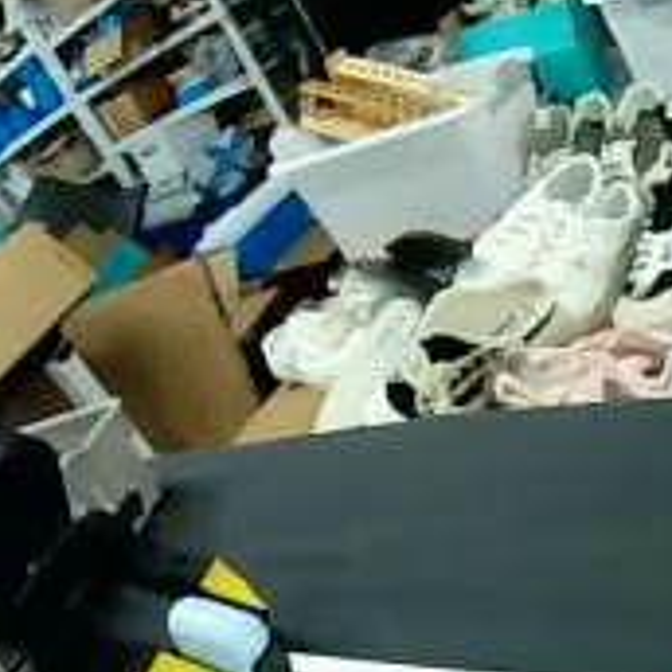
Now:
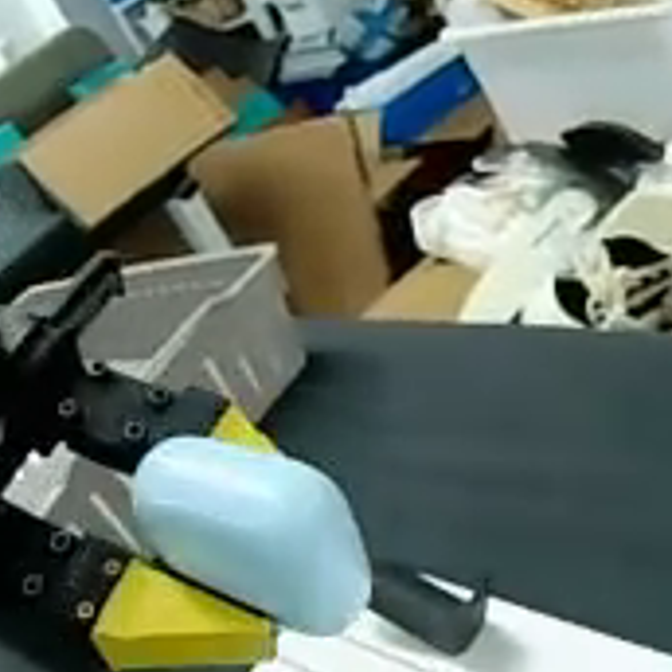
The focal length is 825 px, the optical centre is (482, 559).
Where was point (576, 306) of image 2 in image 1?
[405, 404]
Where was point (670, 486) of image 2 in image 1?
[436, 539]
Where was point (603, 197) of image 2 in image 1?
[424, 300]
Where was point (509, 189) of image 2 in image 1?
[344, 308]
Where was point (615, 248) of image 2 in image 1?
[431, 346]
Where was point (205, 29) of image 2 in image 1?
[67, 184]
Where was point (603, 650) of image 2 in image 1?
out of view
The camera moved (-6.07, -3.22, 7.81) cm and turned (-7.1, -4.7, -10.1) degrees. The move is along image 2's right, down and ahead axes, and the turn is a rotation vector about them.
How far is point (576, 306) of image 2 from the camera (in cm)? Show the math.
Match in image 1: (405, 404)
Lens distortion: too large to triangulate
Estimated depth: about 77.8 cm
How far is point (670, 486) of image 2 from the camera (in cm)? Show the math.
Match in image 1: (436, 539)
Lens distortion: small
With the camera's turn undone = (436, 539) rotated by (7.1, 4.7, 10.1) degrees = (517, 435)
Disparity in x = 517 - 670 = -153 px
Pixels from centre = 517 - 482 = 35 px
Depth = (focal length * move right - pixels from centre * move ahead) / disparity = (825 * (-6.07) - 35 * 7.81) / (-153) = (-5007.75 - 273.35) / (-153) = -5281.1 / (-153) = 34.5 cm
